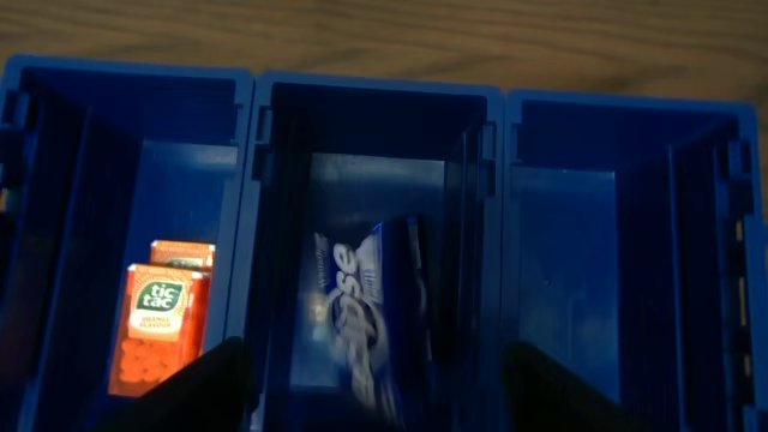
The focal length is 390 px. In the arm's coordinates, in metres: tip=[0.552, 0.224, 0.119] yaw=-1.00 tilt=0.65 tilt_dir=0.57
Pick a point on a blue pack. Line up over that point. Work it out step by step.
Blue pack: pixel (365, 305)
Where the gripper would land: (382, 313)
Error right in the picture: about -0.007 m
Error up in the picture: about 0.003 m
Picture right, in the arm's axes = (cos(yaw), sin(yaw)) = (cos(-1.00), sin(-1.00)) = (0.540, -0.841)
Picture up, in the arm's axes = (-sin(yaw), cos(yaw)) = (0.841, 0.540)
Move = error right * picture right + error up * picture up = -0.007 * (0.540, -0.841) + 0.003 * (0.841, 0.540) = (-0.001, 0.008) m
Target = tip + move = (0.552, 0.224) + (-0.001, 0.008) = (0.551, 0.232) m
Distance to move = sqrt((-0.001)^2 + 0.008^2) = 0.008 m
Lined up before moving (within 0.02 m)? 0.008 < 0.02, so yes
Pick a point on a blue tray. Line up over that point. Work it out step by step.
Blue tray: pixel (378, 88)
Where the gripper would land: (382, 313)
Error right in the picture: about -0.003 m
Error up in the picture: about 0.095 m
Picture right, in the arm's axes = (cos(yaw), sin(yaw)) = (cos(-1.00), sin(-1.00)) = (0.540, -0.841)
Picture up, in the arm's axes = (-sin(yaw), cos(yaw)) = (0.841, 0.540)
Move = error right * picture right + error up * picture up = -0.003 * (0.540, -0.841) + 0.095 * (0.841, 0.540) = (0.078, 0.054) m
Target = tip + move = (0.552, 0.224) + (0.078, 0.054) = (0.630, 0.278) m
Distance to move = sqrt(0.078^2 + 0.054^2) = 0.095 m
Lined up before moving (within 0.02 m)? 0.095 >= 0.02, so no
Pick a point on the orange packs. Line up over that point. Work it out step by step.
Orange packs: pixel (162, 323)
Where the gripper would land: (382, 313)
Error right in the picture: about -0.108 m
Error up in the picture: about -0.009 m
Picture right, in the arm's axes = (cos(yaw), sin(yaw)) = (cos(-1.00), sin(-1.00)) = (0.540, -0.841)
Picture up, in the arm's axes = (-sin(yaw), cos(yaw)) = (0.841, 0.540)
Move = error right * picture right + error up * picture up = -0.108 * (0.540, -0.841) + (-0.009) * (0.841, 0.540) = (-0.066, 0.086) m
Target = tip + move = (0.552, 0.224) + (-0.066, 0.086) = (0.486, 0.310) m
Distance to move = sqrt((-0.066)^2 + 0.086^2) = 0.108 m
Lined up before moving (within 0.02 m)? 0.108 >= 0.02, so no
